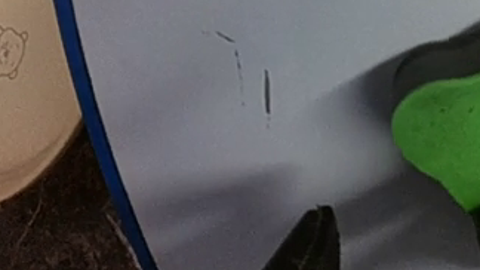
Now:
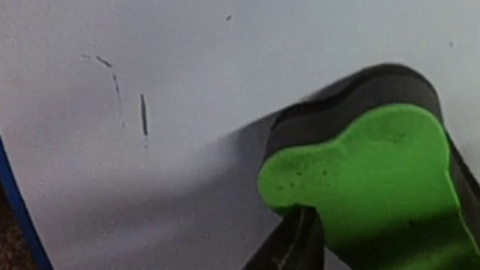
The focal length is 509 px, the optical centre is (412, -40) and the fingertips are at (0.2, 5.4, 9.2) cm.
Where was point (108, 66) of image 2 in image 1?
[230, 41]
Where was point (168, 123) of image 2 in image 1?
[293, 99]
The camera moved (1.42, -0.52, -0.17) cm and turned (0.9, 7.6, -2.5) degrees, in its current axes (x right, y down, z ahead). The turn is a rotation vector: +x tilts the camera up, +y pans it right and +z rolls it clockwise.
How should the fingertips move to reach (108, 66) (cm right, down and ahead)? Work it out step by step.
In image 1: (230, 41)
Lens distortion: too large to triangulate
Depth: about 9.8 cm
Right of the camera: about -6.8 cm
Down from the camera: about 2.3 cm
From the fingertips = (right, down, depth) - fingertips = (-6.8, 2.3, 9.8) - (0.2, 5.4, 9.2) = (-7.0, -3.1, 0.6) cm
If I closed now, would that point be between the fingertips? no
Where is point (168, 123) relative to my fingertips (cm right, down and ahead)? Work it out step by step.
In image 1: (293, 99)
Lens distortion: too large to triangulate
Depth: about 10.3 cm
Right of the camera: about -5.6 cm
Down from the camera: about 3.7 cm
From the fingertips = (right, down, depth) - fingertips = (-5.6, 3.7, 10.3) - (0.2, 5.4, 9.2) = (-5.8, -1.7, 1.1) cm
If I closed now, would that point be between the fingertips? no
